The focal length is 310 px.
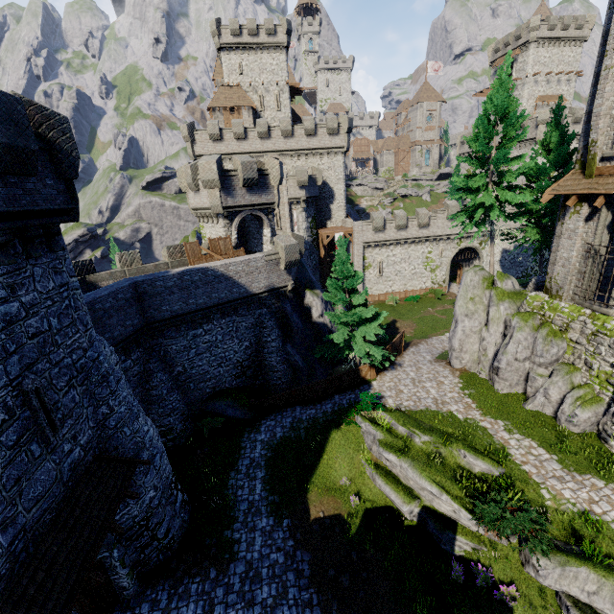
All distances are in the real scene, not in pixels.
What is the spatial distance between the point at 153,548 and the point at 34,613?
22.2ft

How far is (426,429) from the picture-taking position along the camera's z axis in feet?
50.7

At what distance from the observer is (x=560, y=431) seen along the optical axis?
14961 millimetres

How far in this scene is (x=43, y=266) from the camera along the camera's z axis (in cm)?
926

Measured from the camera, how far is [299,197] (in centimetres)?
3850

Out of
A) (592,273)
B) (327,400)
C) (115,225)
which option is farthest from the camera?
(115,225)

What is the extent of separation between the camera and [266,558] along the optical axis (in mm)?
12836

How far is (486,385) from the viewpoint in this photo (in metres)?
18.8

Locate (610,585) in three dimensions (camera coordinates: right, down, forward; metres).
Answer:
(8.99, 8.25, 9.09)

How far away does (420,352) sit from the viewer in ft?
86.6

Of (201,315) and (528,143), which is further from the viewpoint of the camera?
(528,143)

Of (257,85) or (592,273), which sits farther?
(257,85)

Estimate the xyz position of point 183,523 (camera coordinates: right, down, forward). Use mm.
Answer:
(-5772, 10130, 14375)

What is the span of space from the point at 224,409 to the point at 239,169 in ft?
57.5

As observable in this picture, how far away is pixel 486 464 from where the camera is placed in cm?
1339

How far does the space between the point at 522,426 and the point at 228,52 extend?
5830 cm

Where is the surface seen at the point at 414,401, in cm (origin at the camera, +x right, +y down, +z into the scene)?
(643, 563, 1828)

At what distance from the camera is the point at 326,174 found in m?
42.3

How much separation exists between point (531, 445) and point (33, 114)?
22770 millimetres

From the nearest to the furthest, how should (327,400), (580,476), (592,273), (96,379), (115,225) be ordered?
(96,379) → (580,476) → (592,273) → (327,400) → (115,225)

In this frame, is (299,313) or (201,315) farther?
(299,313)

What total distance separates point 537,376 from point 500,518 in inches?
348

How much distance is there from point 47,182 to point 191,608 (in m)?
15.6
